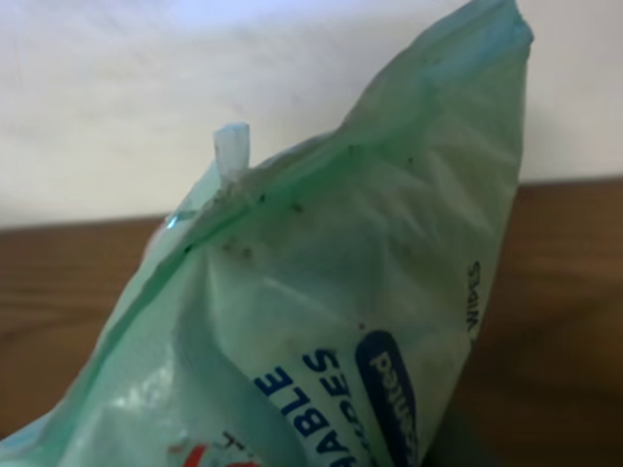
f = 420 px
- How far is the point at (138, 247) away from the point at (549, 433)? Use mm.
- ~250 millimeters.
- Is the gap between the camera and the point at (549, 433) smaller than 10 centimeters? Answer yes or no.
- No.
